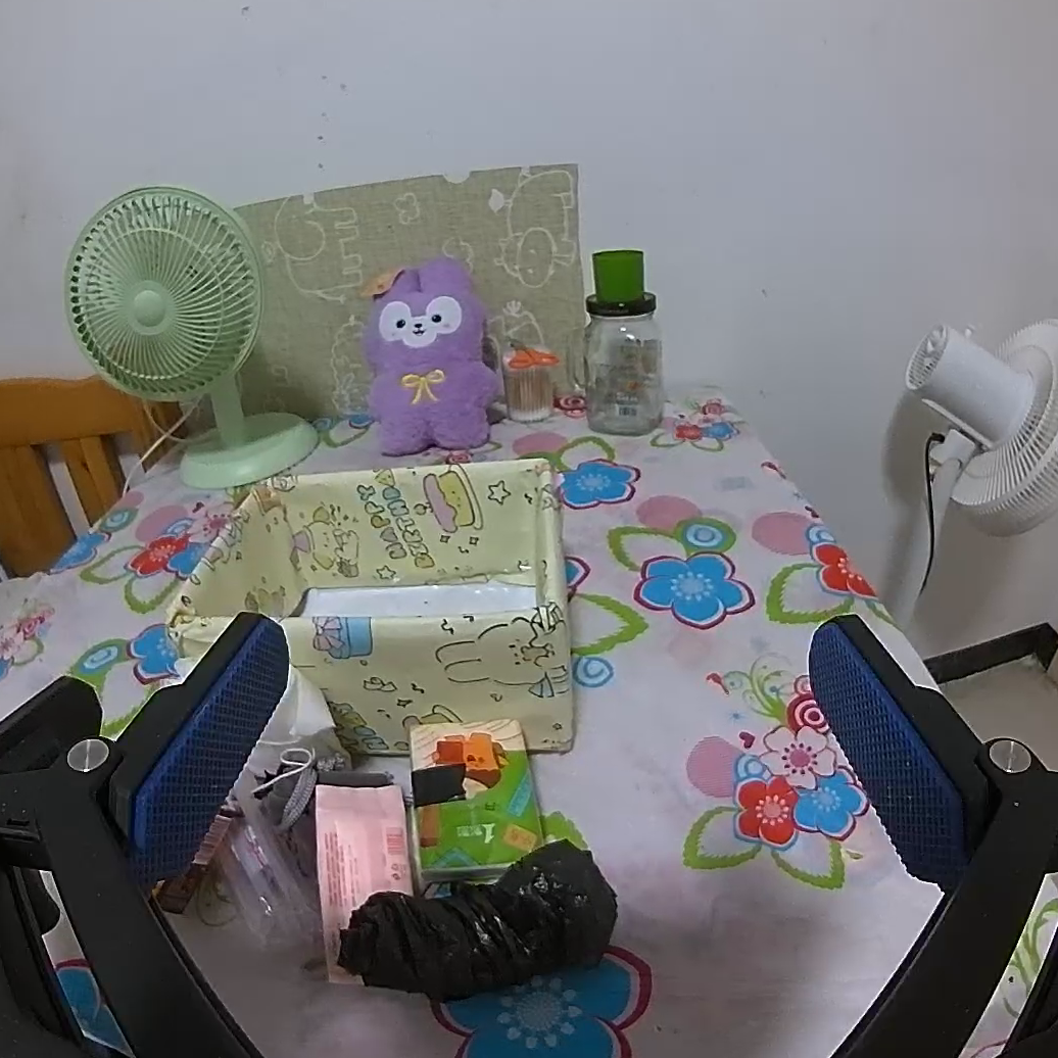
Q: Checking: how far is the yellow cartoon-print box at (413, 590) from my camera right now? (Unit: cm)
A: Around 41.2 cm
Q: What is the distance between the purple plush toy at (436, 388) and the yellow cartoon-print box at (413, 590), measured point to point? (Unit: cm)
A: Around 27.0 cm
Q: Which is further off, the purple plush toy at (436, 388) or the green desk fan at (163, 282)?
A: The purple plush toy
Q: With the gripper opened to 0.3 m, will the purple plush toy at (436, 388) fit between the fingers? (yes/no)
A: Yes
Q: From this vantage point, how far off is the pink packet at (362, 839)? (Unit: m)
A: Around 0.217 m
